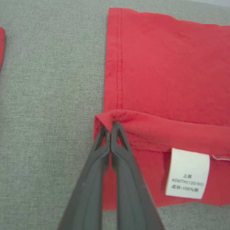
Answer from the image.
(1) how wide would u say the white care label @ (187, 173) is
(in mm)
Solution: 25
